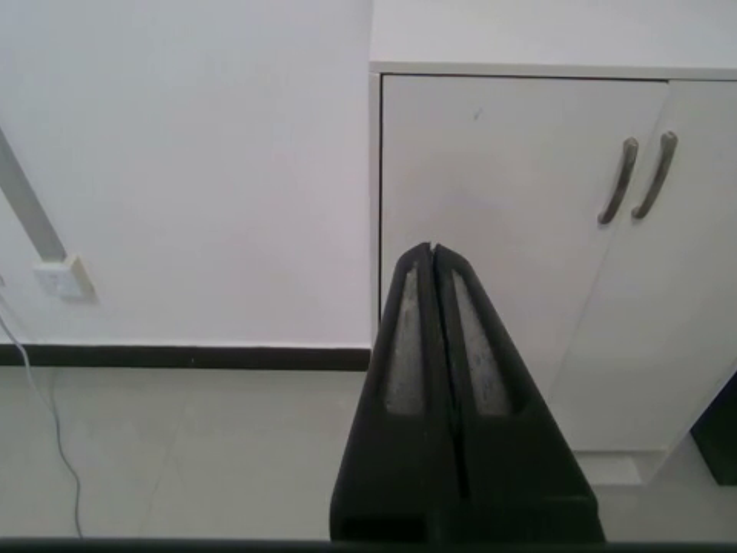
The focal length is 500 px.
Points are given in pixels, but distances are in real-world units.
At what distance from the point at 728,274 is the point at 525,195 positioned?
0.238 meters

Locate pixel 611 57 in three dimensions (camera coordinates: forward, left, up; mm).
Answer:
(355, -176, 158)

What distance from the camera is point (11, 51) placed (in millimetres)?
592

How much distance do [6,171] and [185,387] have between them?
1.471 ft

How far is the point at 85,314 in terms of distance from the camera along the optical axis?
0.877 metres

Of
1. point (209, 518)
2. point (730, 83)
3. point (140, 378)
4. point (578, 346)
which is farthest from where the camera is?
point (140, 378)

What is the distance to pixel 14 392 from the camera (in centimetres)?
93.0

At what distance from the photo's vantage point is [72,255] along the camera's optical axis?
78.8cm

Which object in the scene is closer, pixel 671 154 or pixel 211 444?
pixel 671 154

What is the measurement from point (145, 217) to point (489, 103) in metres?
0.557

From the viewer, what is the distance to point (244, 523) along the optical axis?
760mm

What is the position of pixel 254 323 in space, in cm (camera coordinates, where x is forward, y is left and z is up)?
(88.6, 19.8, -8.2)

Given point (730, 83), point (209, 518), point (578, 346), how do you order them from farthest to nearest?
point (209, 518)
point (578, 346)
point (730, 83)

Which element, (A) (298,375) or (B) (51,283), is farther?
(A) (298,375)

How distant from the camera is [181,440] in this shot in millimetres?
860

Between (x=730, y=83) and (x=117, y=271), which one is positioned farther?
(x=117, y=271)

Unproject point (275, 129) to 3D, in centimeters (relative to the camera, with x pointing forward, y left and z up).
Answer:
(64.5, 11.7, 18.6)

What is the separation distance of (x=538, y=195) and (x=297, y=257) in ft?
1.459

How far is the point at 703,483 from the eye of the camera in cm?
80.3

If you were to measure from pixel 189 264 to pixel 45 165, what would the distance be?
0.229 metres

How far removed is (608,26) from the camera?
0.403 metres

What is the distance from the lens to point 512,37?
0.379 metres

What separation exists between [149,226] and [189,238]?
0.188 feet
